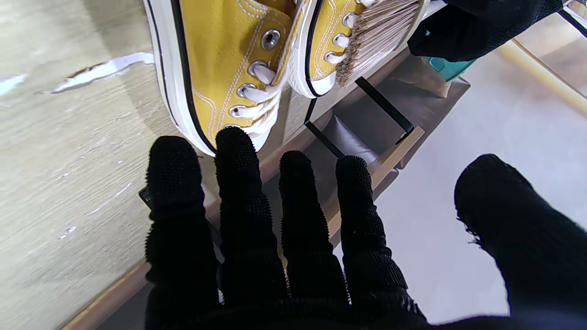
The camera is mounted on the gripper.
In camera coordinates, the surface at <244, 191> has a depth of 94 mm.
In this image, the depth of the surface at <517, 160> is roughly 598 mm.
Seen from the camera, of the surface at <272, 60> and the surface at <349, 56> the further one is the surface at <349, 56>.
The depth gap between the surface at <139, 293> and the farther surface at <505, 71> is 336 mm.
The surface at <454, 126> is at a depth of 618 mm.
